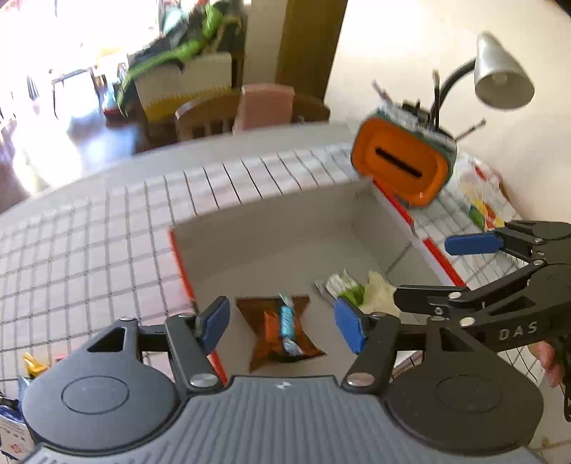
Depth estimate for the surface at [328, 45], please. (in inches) 80.3 inches
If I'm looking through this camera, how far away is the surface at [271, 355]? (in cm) 23.8 centimeters
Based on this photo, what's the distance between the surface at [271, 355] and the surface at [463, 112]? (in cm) 84.7 centimeters
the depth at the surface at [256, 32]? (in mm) 1553 millimeters
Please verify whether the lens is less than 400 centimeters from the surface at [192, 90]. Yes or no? yes
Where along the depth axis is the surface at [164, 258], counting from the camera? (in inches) 13.8 inches
